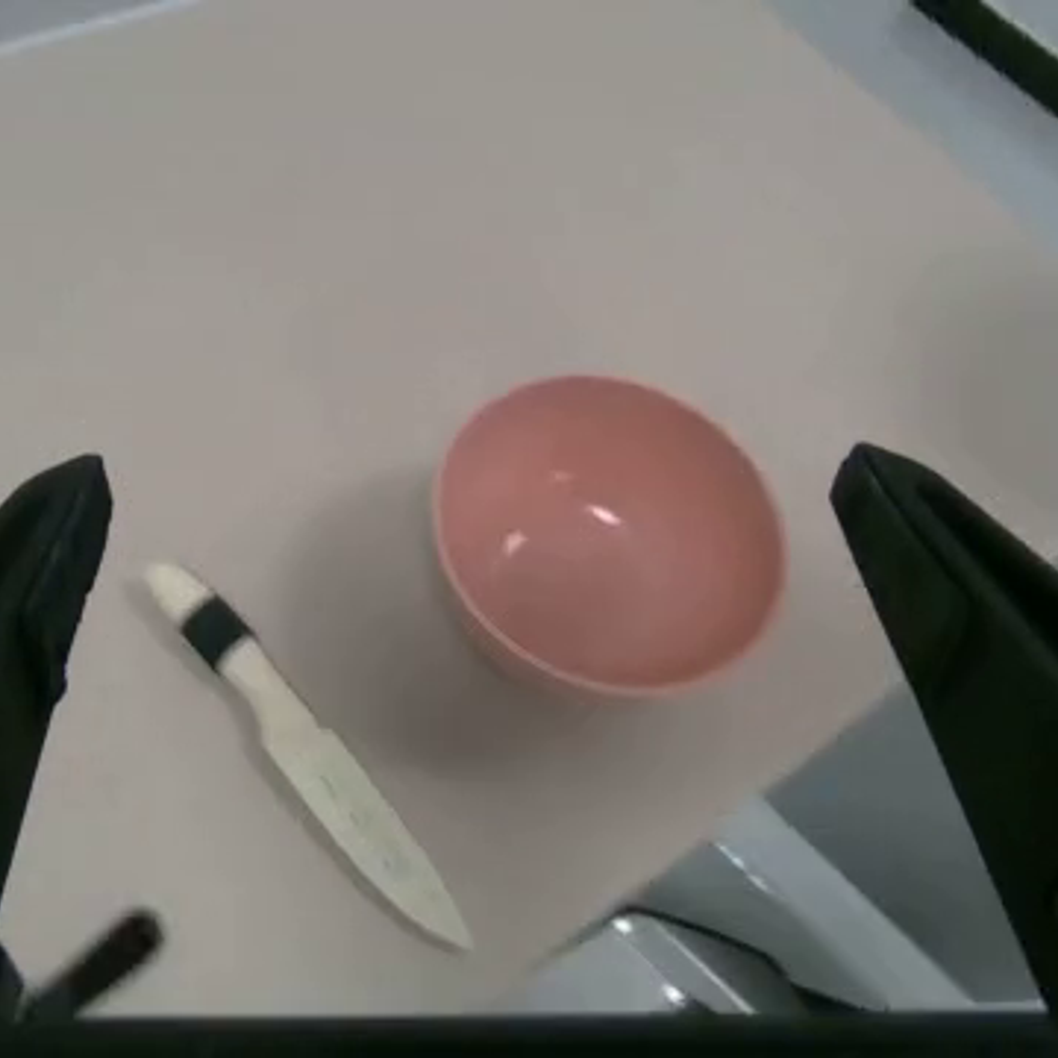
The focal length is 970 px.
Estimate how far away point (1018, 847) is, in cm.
9.3
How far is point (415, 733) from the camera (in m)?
0.42
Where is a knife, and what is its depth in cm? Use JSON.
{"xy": [345, 803], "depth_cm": 39.1}
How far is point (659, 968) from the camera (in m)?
1.09
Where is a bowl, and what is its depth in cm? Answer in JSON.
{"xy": [606, 518], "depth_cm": 45.9}
